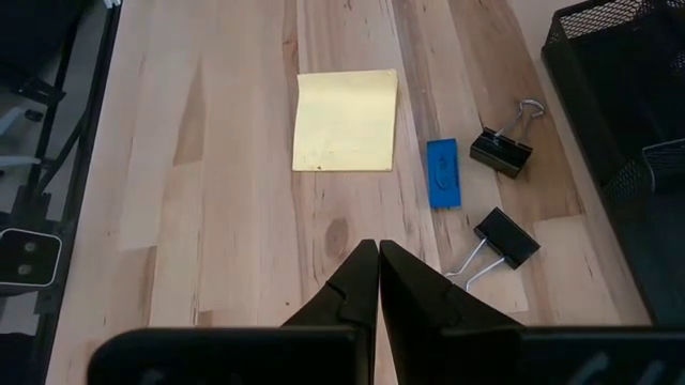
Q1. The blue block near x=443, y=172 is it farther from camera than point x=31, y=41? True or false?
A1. false

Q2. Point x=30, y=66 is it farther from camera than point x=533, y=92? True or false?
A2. true

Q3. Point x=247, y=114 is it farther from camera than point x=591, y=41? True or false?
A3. true

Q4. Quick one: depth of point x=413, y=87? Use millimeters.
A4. 264 millimeters

